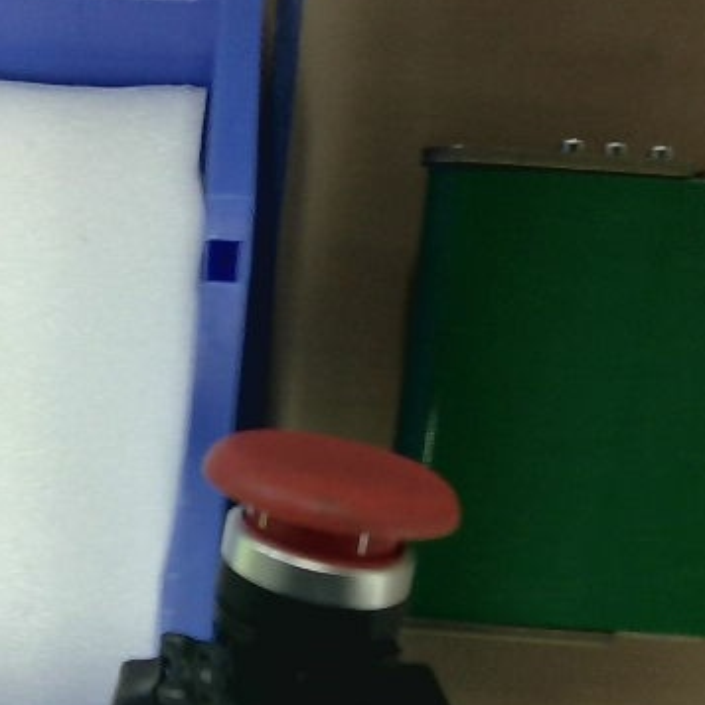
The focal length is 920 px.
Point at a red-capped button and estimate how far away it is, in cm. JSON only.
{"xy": [342, 500], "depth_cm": 14.0}
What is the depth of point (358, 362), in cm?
36.6
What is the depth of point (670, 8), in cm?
34.4
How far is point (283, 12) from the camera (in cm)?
34.4
